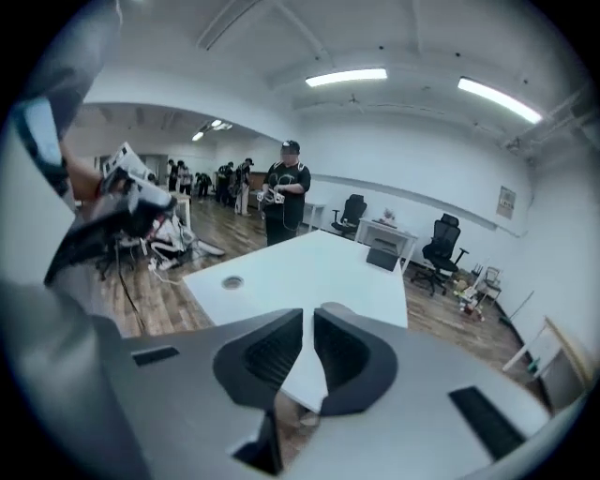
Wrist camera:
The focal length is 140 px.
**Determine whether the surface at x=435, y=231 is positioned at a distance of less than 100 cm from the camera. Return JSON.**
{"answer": false}

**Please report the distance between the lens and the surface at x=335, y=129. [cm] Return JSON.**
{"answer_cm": 292.7}

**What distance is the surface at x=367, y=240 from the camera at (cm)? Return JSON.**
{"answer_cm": 312.5}

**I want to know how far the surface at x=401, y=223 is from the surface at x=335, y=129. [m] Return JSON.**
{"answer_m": 2.692}

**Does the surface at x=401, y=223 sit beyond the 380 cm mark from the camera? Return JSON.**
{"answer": false}

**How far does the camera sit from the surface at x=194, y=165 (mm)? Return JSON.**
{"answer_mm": 4359}

